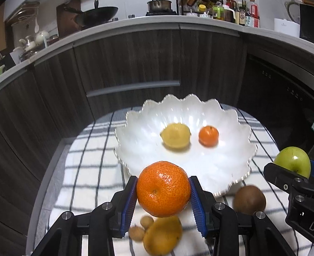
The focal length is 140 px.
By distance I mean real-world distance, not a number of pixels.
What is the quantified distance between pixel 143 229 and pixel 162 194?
13.8cm

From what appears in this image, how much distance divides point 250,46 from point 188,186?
0.858 meters

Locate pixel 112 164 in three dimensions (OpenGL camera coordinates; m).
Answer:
(-0.100, -0.078, -0.299)

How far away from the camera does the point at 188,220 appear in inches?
7.55

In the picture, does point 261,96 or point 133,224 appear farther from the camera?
point 261,96

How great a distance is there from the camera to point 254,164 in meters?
0.262

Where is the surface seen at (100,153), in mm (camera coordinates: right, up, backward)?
(-141, -61, -326)

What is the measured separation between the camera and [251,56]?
1.918 feet

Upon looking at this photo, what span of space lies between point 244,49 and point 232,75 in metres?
0.194

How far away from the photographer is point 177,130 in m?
0.285

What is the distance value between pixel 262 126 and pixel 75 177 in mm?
546

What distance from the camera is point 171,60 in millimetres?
721

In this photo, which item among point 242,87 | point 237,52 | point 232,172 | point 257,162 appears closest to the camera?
point 232,172

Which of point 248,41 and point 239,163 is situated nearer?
point 239,163

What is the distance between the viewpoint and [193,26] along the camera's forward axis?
0.592 metres

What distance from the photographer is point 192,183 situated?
0.324ft

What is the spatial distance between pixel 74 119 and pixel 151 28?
0.798m

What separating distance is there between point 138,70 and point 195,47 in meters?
0.339

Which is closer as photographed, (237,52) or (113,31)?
(113,31)

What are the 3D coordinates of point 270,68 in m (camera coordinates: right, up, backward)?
(0.524, 0.302, -0.465)

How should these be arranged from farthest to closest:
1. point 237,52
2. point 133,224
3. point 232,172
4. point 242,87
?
1. point 242,87
2. point 237,52
3. point 232,172
4. point 133,224

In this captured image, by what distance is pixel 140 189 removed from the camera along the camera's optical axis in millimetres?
100

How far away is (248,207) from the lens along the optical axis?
0.520 feet
